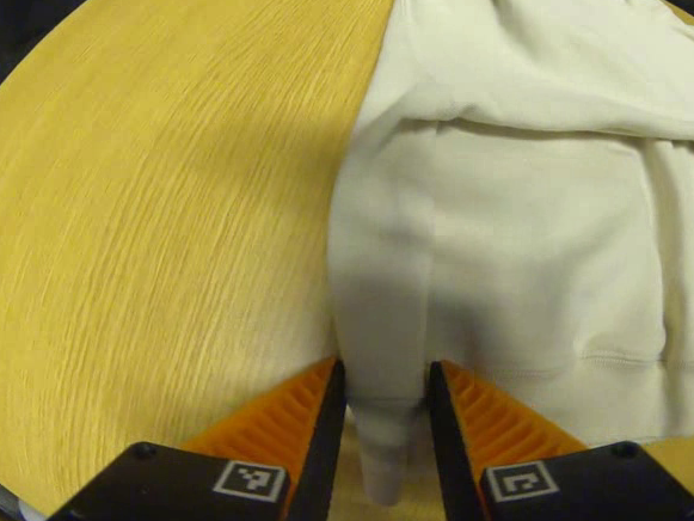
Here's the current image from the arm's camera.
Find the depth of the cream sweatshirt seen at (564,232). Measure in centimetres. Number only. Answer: 16
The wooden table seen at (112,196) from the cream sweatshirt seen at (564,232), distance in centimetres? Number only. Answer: 24
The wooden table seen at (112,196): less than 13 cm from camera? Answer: No.
